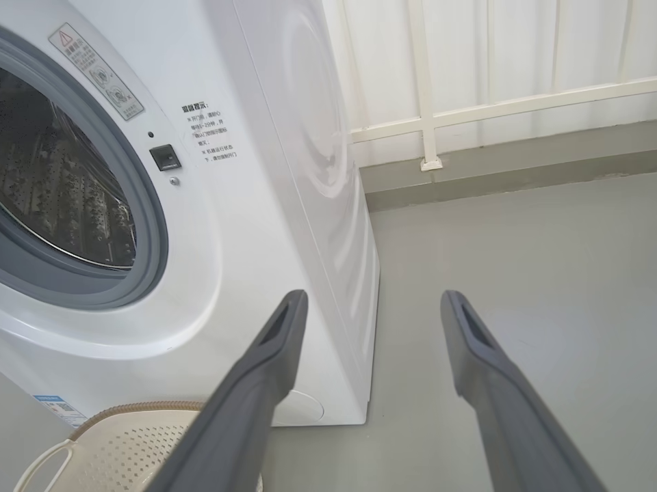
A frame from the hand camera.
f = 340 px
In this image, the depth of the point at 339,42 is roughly 87 cm.
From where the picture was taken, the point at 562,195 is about 82 cm away.
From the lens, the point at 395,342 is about 61 cm away.
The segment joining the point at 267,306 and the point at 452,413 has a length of 33 cm.
